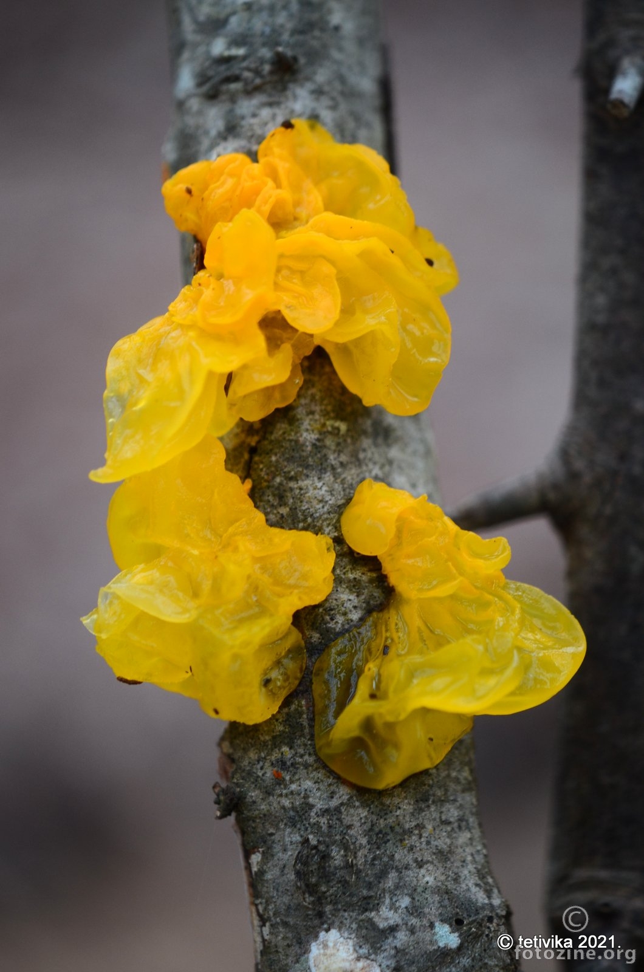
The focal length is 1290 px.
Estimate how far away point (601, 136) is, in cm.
19.3
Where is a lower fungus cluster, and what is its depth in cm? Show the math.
Location: (433, 643)
Edge pixels: (366, 785), (480, 537)
Apparent span = √((480 - 366)² + (785 - 537)²) = 273 px
Actual span ≈ 2.8 cm
Distance = focal length × actual span / apparent span = 1290 × 2.8 / 273 = 13.2 cm
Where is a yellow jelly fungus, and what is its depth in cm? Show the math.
Location: (281, 299)
Edge pixels: (92, 474), (404, 199)
Apparent span = √((404 - 92)² + (474 - 199)²) = 416 px
Actual span ≈ 4.4 cm
Distance = focal length × actual span / apparent span = 1290 × 4.4 / 416 = 13.6 cm
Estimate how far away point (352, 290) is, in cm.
13.8
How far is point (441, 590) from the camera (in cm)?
13.2
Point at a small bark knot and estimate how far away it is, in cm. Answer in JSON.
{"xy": [324, 869], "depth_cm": 12.7}
